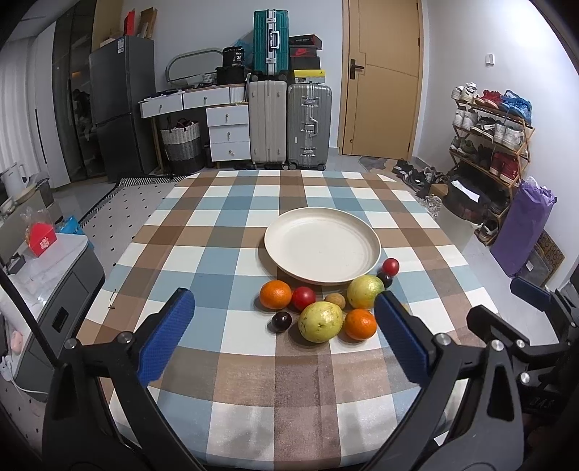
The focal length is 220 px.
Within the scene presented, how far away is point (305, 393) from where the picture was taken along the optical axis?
0.623ft

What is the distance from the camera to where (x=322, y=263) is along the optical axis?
0.354 meters

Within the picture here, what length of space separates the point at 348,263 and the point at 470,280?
260mm

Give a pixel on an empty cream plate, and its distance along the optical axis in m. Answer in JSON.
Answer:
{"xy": [322, 244], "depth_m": 0.393}

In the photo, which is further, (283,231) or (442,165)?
(442,165)

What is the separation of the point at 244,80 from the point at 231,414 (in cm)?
195.9

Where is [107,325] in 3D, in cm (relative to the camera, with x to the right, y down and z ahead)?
(-26.1, 14.6, 22.9)

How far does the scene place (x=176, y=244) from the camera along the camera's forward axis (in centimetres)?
39.1

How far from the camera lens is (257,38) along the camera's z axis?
1.264 meters

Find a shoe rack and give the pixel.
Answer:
(489, 145)

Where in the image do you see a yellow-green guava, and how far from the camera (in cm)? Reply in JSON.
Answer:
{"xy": [320, 321], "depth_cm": 22.2}

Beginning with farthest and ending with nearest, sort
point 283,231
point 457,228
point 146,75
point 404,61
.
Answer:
point 404,61 → point 146,75 → point 457,228 → point 283,231

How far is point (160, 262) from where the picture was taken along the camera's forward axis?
0.349 meters

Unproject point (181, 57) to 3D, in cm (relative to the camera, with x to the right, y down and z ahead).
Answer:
(-101.1, -168.5, 155.6)

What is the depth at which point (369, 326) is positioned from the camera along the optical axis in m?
0.228

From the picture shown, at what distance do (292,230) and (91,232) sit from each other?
155.6 cm

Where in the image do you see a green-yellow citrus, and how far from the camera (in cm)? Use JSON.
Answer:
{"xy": [364, 291], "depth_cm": 25.8}

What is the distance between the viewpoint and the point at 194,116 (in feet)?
6.232

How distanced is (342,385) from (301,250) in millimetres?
231

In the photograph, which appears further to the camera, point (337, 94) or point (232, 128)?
point (337, 94)

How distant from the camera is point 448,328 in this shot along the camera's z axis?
23.5 cm
